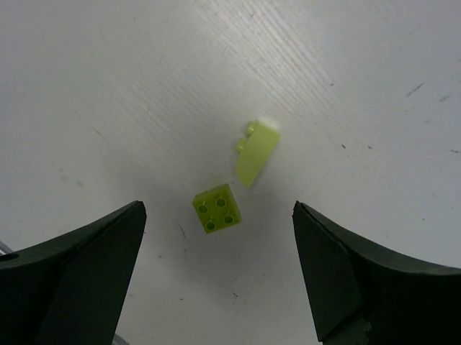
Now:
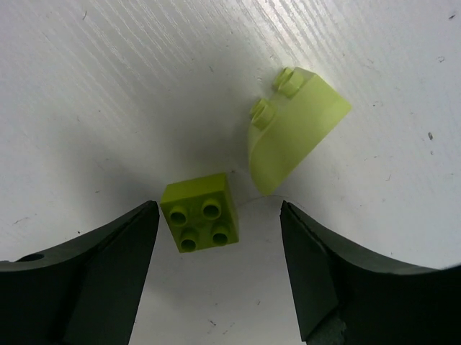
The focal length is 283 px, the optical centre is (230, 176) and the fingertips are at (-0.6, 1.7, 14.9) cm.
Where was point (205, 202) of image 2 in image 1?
[217, 198]
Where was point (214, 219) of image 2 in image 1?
[223, 207]
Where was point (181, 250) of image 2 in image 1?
[206, 230]
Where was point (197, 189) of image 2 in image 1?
[212, 192]
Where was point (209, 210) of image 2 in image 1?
[220, 202]
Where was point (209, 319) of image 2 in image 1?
[232, 291]
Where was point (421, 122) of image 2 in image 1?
[335, 139]
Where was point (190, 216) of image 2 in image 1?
[209, 207]
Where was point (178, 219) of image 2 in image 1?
[203, 210]
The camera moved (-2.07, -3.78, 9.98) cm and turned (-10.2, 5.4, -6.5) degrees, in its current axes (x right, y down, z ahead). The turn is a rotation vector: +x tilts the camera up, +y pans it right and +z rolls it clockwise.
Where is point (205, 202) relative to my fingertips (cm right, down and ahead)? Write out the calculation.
In image 1: (217, 198)
Lens distortion: small
Without the rotation = (217, 198) rotated by (10.2, -5.4, 6.5) degrees = (190, 144)
Shift in y = 144 - 202 = -58 px
Pixels from centre = 144 - 176 = -32 px
Depth = (focal length * move down - pixels from centre * move ahead) / shift = (283 * (-3.78) - (-32) * 9.98) / (-58) = (-1069.74 - (-319.36)) / (-58) = -750.38 / (-58) = 12.9 cm
Right of the camera = (x - centre x) * depth / focal length = (205 - 230) * 12.9 / 283 = -1.1 cm
Down from the camera = (y - centre y) * depth / focal length = (202 - 176) * 12.9 / 283 = 1.2 cm
Offset = (right, down, depth) - fingertips = (-1.1, 1.2, 12.9) - (-0.6, 1.7, 14.9) = (-0.5, -0.5, -2.0) cm
Between the fingers? no
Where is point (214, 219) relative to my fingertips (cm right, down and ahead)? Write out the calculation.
In image 1: (223, 207)
Lens distortion: small
Without the rotation = (223, 207) rotated by (10.2, -5.4, 6.5) degrees = (196, 154)
Shift in y = 154 - 219 = -65 px
Pixels from centre = 154 - 176 = -22 px
Depth = (focal length * move down - pixels from centre * move ahead) / shift = (283 * (-3.78) - (-22) * 9.98) / (-65) = (-1069.74 - (-219.56)) / (-65) = -850.18 / (-65) = 13.1 cm
Right of the camera = (x - centre x) * depth / focal length = (214 - 230) * 13.1 / 283 = -0.7 cm
Down from the camera = (y - centre y) * depth / focal length = (219 - 176) * 13.1 / 283 = 2.0 cm
Offset = (right, down, depth) - fingertips = (-0.7, 2.0, 13.1) - (-0.6, 1.7, 14.9) = (-0.1, 0.3, -1.8) cm
Between the fingers? maybe
